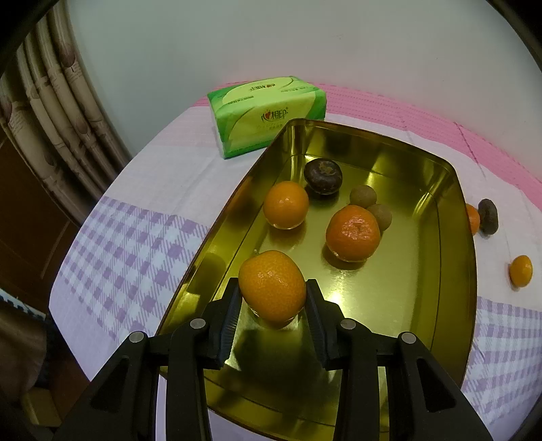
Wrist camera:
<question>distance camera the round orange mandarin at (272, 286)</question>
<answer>106 millimeters</answer>
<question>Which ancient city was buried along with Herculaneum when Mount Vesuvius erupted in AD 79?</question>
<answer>Pompeii was buried by the same eruption.</answer>
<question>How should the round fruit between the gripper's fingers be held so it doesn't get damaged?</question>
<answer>Grip it gently around its middle, with just enough force to keep it from slipping.</answer>
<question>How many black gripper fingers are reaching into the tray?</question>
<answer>There are two black gripper fingers.</answer>
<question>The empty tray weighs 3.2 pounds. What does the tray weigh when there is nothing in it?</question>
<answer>3.2 pounds</answer>
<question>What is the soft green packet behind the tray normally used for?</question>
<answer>It looks like a tissue pack, which holds paper tissues for wiping hands, faces or small spills.</answer>
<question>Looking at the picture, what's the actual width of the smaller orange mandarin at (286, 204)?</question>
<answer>34 millimeters</answer>
